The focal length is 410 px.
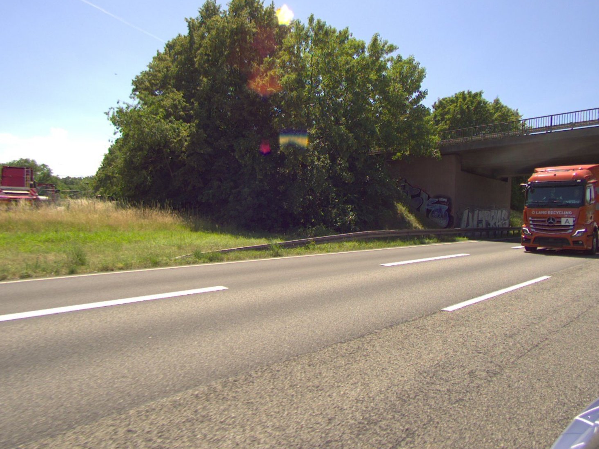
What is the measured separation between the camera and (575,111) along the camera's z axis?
81.2 ft

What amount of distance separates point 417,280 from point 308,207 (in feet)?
55.1

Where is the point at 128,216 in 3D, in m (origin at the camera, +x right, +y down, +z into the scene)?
(-8.72, -0.37, 19.95)

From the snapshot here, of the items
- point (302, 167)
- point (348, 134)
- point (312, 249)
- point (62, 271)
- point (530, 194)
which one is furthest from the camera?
point (302, 167)

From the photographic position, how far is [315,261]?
41.9 ft

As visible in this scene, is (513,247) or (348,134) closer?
(513,247)

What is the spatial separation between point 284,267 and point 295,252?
4309mm

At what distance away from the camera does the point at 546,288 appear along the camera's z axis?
8.91 metres

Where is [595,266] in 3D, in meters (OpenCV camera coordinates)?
(8.76, 1.18, 12.98)

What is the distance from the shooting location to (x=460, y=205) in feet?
103

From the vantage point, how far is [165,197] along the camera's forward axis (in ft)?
90.6

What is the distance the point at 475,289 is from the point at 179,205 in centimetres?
2154

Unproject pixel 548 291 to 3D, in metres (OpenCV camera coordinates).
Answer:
(4.92, 1.27, 8.57)

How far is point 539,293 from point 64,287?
9203 mm

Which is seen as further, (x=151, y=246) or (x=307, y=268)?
(x=151, y=246)

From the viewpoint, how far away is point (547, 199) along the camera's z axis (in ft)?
60.1

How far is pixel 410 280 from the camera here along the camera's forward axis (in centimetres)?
952

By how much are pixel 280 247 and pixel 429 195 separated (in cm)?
2114

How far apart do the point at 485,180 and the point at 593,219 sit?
17.7 m

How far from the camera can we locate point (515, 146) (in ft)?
94.5

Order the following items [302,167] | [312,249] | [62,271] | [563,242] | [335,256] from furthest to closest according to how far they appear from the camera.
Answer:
[302,167], [563,242], [312,249], [335,256], [62,271]

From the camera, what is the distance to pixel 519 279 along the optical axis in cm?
995
